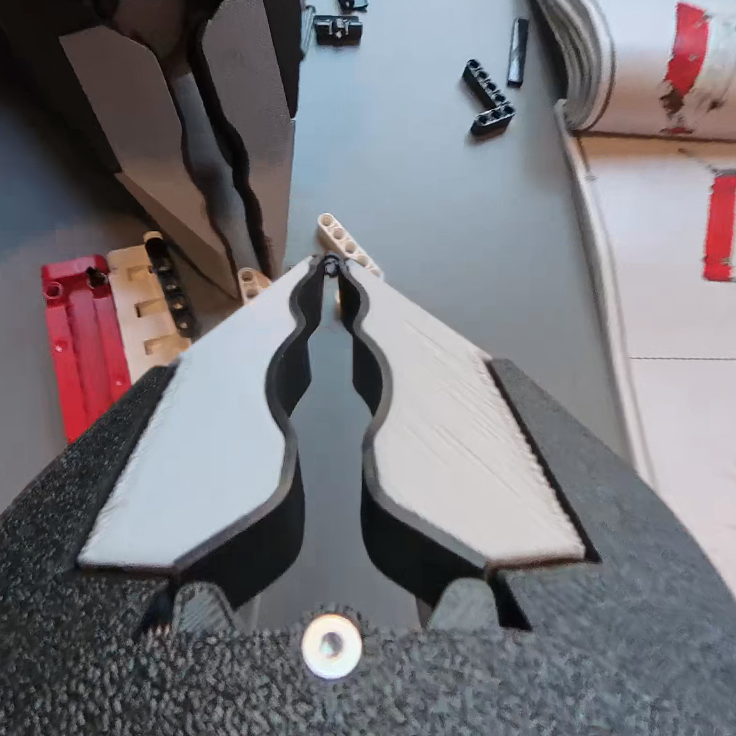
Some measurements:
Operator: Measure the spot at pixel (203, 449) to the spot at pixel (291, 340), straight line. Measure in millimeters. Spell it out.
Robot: thirty millimetres
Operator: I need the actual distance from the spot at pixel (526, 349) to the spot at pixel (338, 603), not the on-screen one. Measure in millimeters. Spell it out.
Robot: one hundred twenty-two millimetres
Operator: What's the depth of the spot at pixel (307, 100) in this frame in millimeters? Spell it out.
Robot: two hundred thirty-nine millimetres
